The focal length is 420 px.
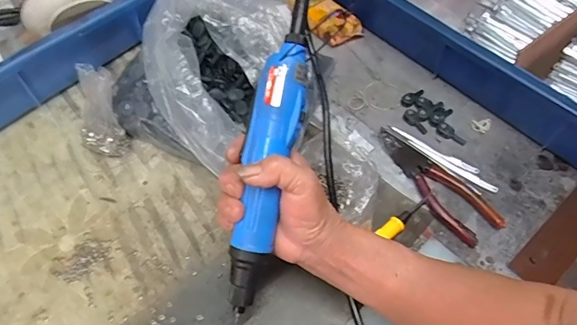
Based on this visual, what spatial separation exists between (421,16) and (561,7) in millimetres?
205

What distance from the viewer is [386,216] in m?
0.420

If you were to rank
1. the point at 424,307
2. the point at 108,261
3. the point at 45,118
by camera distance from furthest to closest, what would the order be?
1. the point at 45,118
2. the point at 108,261
3. the point at 424,307

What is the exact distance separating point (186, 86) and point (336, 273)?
0.739 feet

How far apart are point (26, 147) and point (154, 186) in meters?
0.154

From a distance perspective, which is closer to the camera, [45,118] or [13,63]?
[13,63]

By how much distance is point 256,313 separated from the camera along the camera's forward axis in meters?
0.365

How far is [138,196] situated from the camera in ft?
1.407

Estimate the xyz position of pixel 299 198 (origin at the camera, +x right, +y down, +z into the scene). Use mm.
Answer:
(8, 26, 308)

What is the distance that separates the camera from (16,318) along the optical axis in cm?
35.9

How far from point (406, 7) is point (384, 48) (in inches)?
2.99

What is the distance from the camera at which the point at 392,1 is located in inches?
19.11

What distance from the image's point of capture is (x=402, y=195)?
1.397 feet

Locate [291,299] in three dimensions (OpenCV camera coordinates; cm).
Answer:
(0.2, 12.1, 37.2)

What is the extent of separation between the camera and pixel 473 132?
46.8 centimetres

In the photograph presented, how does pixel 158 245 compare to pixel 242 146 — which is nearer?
pixel 242 146

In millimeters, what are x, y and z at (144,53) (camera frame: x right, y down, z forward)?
(-149, -113, 435)

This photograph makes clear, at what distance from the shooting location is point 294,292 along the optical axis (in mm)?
375

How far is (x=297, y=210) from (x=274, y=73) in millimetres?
106

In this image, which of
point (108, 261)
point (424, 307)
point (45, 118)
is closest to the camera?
point (424, 307)

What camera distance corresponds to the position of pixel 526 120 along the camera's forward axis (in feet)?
1.466

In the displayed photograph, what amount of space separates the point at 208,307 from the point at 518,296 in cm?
24.8

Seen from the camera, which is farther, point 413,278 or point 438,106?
point 438,106
